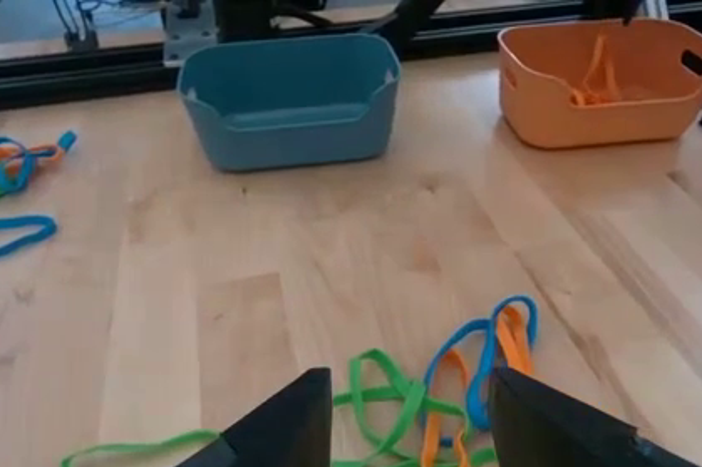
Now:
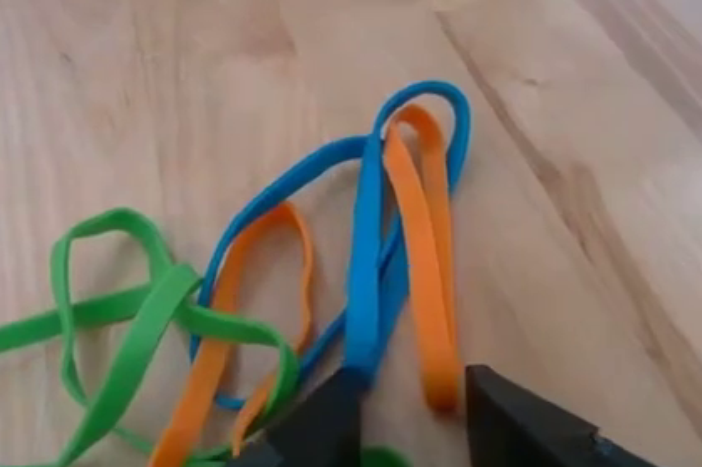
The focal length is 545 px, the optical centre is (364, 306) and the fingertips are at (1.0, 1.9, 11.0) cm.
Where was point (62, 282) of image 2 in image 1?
[357, 380]
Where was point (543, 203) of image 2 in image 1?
[577, 355]
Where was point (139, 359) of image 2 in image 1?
[404, 413]
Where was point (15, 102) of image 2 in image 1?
[297, 290]
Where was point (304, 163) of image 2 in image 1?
[458, 331]
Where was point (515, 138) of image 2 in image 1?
[560, 320]
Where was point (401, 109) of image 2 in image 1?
[504, 309]
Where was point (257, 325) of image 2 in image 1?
[454, 406]
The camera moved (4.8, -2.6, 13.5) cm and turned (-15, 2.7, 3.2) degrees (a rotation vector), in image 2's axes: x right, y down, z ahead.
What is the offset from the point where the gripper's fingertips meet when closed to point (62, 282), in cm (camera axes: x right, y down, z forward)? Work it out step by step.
Match in image 1: (357, 380)
Lens distortion: small
Corrected for the turn = (357, 380) rotated by (15, -2.7, -3.2) degrees = (331, 238)
Shift in x = 331 - 62 = 269 px
Pixels from centre = 331 - 364 = -33 px
Depth = (focal length × move right - pixels from centre × move ahead) / shift = (545 × 4.8 - (-33) × 13.5) / 269 = (2616 - (-445.5)) / 269 = 3061.5 / 269 = 11.4 cm
Right of the camera = (x - centre x) × depth / focal length = (62 - 364) × 11.4 / 545 = -6.3 cm
Down from the camera = (y - centre y) × depth / focal length = (282 - 306) × 11.4 / 545 = -0.5 cm
From the fingertips = (right, down, depth) - fingertips = (-6.3, -0.5, 11.4) - (1.0, 1.9, 11.0) = (-7.3, -2.4, 0.4) cm
Between the fingers? no
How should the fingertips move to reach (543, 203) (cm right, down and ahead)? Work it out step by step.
Match in image 1: (577, 355)
Lens distortion: small
Corrected for the turn = (577, 355) rotated by (15, -2.7, -3.2) degrees = (549, 200)
Shift in x = 549 - 543 = 6 px, too small to triangulate
Estimated depth ≈ 13.5 cm
Right of the camera = (x - centre x) × depth / focal length = (543 - 364) × 13.5 / 545 = 4.4 cm
Down from the camera = (y - centre y) × depth / focal length = (203 - 306) × 13.5 / 545 = -2.6 cm
From the fingertips = (right, down, depth) - fingertips = (4.4, -2.6, 13.5) - (1.0, 1.9, 11.0) = (3.4, -4.5, 2.5) cm
Between the fingers? no
